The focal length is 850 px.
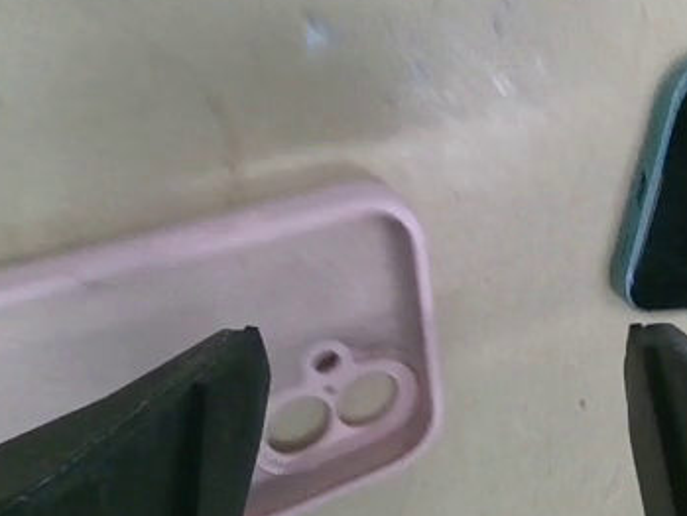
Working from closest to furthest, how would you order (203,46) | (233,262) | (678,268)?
(203,46)
(233,262)
(678,268)

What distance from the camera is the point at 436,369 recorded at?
0.708ft

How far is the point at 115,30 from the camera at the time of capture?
0.159 meters

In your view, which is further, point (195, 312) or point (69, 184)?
point (195, 312)

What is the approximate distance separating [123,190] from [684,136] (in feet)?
0.427

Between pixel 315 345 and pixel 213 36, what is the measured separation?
0.076 meters

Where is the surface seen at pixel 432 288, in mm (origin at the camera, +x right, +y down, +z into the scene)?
(22, 7, 206)

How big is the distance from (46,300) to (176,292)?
0.024m

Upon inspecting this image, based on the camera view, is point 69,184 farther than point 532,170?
No

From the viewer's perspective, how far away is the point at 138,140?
0.169m

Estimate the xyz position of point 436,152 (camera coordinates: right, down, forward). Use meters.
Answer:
(0.021, -0.024, 0.188)

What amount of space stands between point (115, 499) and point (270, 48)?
0.319ft

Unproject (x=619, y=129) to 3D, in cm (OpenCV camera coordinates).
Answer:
(6.8, -3.2, 20.0)

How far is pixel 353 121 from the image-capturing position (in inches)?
7.06

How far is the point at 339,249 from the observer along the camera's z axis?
193 millimetres

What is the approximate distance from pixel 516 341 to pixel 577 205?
40mm

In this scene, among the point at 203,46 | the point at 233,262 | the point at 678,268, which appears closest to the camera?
the point at 203,46

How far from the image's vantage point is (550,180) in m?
0.201

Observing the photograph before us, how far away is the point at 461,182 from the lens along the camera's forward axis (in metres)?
0.194

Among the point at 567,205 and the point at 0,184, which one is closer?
the point at 0,184

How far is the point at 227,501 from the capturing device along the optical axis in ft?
0.437

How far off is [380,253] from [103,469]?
4.33 inches

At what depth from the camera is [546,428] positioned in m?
0.240
